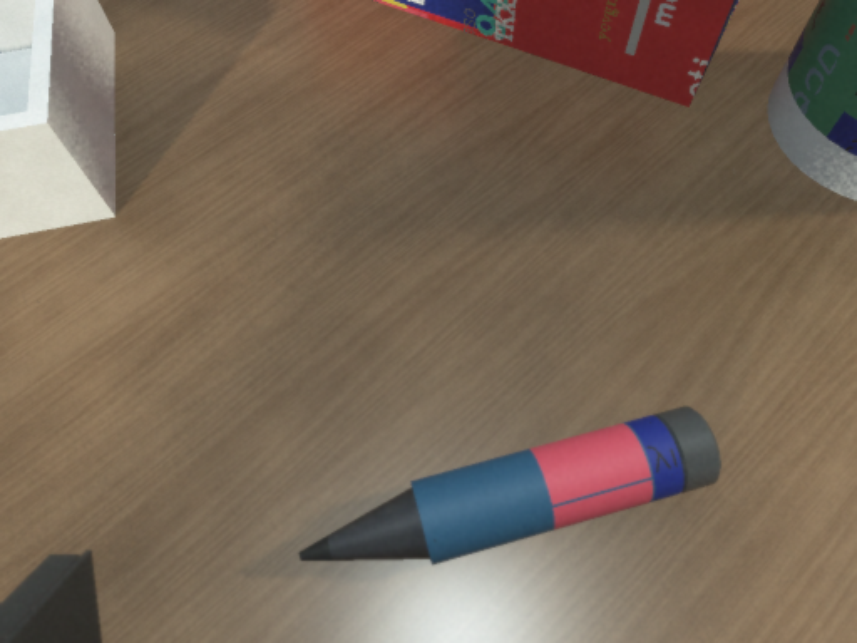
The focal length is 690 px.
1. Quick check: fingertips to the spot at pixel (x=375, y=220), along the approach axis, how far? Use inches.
Approx. 5.2 inches.
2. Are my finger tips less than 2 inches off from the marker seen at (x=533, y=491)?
No
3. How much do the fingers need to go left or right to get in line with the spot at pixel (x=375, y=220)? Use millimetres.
About 29 millimetres left, I think.
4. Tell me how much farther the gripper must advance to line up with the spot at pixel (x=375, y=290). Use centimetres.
Roughly 11.6 centimetres.
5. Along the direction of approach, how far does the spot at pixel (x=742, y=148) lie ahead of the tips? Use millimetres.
Approximately 147 millimetres.
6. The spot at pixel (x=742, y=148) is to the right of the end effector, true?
Yes
